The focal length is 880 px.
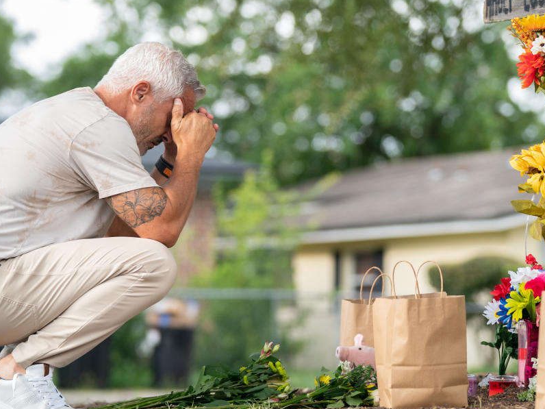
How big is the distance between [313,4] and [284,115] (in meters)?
16.9

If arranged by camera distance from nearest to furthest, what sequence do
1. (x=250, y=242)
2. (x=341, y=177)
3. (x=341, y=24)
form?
(x=341, y=24) → (x=250, y=242) → (x=341, y=177)

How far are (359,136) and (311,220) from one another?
11.9 m

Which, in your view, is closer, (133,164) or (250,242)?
(133,164)

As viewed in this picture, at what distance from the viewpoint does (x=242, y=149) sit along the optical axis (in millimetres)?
30148

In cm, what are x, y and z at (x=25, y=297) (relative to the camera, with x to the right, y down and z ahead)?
(-108, 41, 393)

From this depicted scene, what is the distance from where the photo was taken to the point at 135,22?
102 feet

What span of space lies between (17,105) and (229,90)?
1216 cm

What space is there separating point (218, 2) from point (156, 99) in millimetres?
7959

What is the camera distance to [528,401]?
386 centimetres

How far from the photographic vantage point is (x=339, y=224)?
19252mm

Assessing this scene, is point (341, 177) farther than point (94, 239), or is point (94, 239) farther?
point (341, 177)

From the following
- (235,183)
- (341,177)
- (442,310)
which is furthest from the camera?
(341,177)

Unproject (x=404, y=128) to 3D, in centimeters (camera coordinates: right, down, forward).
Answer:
(469, -270, 3122)

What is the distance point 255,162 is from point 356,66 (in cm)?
1825

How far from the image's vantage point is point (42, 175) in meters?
3.92

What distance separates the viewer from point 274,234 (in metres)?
16.8

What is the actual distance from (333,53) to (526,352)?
7315mm

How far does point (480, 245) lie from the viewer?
16.1 meters

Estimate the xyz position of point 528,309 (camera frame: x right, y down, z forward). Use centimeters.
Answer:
(121, 49, 413)

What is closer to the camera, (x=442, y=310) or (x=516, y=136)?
(x=442, y=310)

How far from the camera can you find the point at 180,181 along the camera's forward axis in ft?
13.2

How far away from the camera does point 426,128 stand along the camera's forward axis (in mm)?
31056
